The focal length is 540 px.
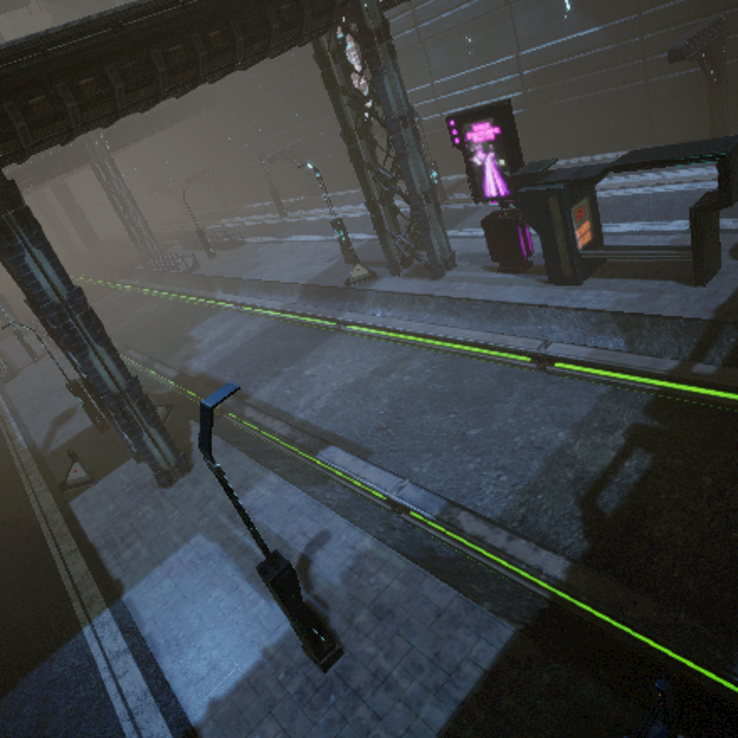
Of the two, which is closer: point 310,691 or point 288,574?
point 288,574

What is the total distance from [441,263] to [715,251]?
937 centimetres

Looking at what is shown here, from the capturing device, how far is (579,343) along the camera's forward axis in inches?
686

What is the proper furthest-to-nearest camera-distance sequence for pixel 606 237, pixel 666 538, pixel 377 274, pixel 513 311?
pixel 377 274 > pixel 606 237 > pixel 513 311 > pixel 666 538

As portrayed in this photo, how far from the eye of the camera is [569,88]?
93.4 feet

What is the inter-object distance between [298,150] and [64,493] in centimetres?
3547

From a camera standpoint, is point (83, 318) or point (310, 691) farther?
point (83, 318)

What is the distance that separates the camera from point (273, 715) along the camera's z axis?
9.51 m

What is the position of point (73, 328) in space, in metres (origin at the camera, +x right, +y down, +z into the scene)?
(-8.07, -1.10, 13.73)

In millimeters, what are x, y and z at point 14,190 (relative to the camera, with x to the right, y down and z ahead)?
(-8779, -4408, 12218)

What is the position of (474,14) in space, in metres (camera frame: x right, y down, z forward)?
(5.52, -19.11, 29.30)

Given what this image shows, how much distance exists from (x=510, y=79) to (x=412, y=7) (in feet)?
24.9

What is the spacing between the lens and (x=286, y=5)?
15.8 metres

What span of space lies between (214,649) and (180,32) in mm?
15354

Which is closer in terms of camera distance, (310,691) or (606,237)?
(310,691)

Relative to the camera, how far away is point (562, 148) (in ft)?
101

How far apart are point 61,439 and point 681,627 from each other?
886 inches

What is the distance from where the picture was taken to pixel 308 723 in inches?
363

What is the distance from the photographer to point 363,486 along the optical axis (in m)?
15.0

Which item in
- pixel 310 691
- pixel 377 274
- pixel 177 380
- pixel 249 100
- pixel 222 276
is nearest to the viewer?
pixel 310 691

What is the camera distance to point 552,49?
91.4 feet

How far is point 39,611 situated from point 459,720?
445 inches

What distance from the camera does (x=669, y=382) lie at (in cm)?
1475
